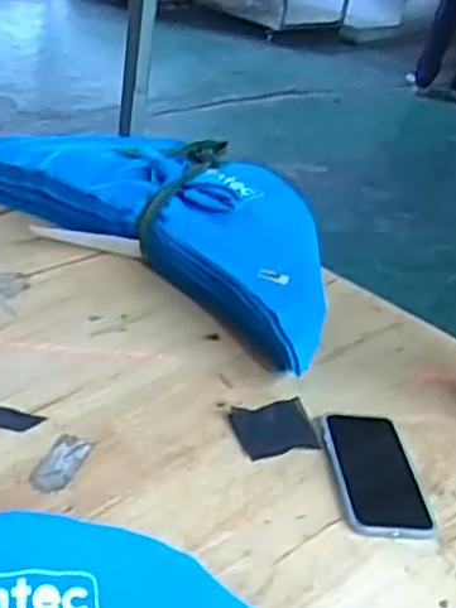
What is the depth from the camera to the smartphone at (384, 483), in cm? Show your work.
Opposite edges: (349, 414), (397, 537)
True size across the line of sight ≈ 12.1 cm
Size in pixels = √((397 - 349)² + (537 - 414)²) = 132 px
Focal length ≈ 760 px
Depth = focal length · true size / size in pixels = 760 · 12.1 / 132 = 69.7 cm
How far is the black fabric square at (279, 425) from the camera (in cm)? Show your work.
Opposite edges: (234, 435), (311, 421)
True size across the line of sight ≈ 7.5 cm
Size in pixels = √((311 - 234)² + (435 - 421)²) = 78 px
Depth = focal length · true size / size in pixels = 760 · 7.5 / 78 = 73.1 cm
